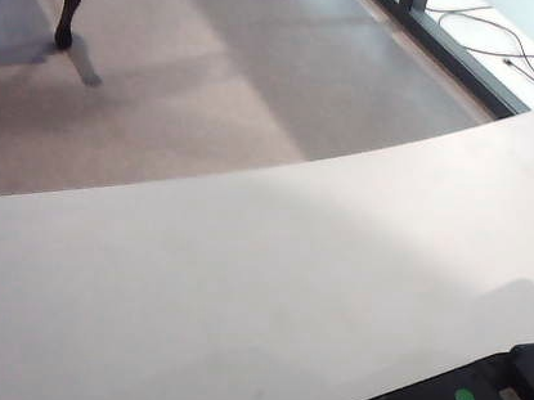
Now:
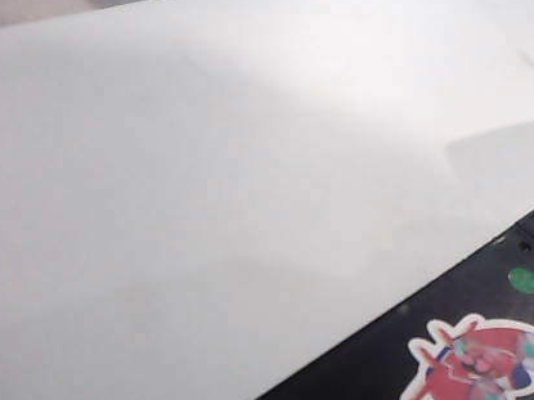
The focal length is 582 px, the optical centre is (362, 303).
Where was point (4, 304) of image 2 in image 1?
[220, 310]
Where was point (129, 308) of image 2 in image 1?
[274, 323]
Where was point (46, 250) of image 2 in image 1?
[241, 288]
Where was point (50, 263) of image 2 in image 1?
[242, 295]
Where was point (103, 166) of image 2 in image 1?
[274, 251]
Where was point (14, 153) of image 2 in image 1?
[233, 239]
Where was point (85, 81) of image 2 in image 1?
[272, 204]
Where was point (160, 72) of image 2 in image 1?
[311, 203]
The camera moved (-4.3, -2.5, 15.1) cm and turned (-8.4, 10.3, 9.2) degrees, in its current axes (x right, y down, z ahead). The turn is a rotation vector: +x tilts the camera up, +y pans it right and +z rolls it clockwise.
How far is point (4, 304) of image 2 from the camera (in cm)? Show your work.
In image 1: (220, 310)
Lens distortion: small
Corrected for the turn = (220, 310) rotated by (8.4, -10.3, -9.2) degrees = (98, 255)
Disparity in x = 98 - 4 = 94 px
Pixels from centre = 98 - 362 = -264 px
Depth = (focal length × move right - pixels from centre × move ahead) / disparity = (582 × (-4.3) - (-264) × 15.1) / 94 = (-2502.6 - (-3986.4)) / 94 = 1483.8 / 94 = 15.8 cm
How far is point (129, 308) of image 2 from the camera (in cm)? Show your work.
In image 1: (274, 323)
Lens distortion: small
Corrected for the turn = (274, 323) rotated by (8.4, -10.3, -9.2) degrees = (160, 260)
Disparity in y = 260 - 308 = -48 px
Pixels from centre = 260 - 303 = -43 px
Depth = (focal length × move down - pixels from centre × move ahead) / disparity = (582 × (-2.5) - (-43) × 15.1) / (-48) = (-1455 - (-649.3)) / (-48) = -805.7 / (-48) = 16.8 cm
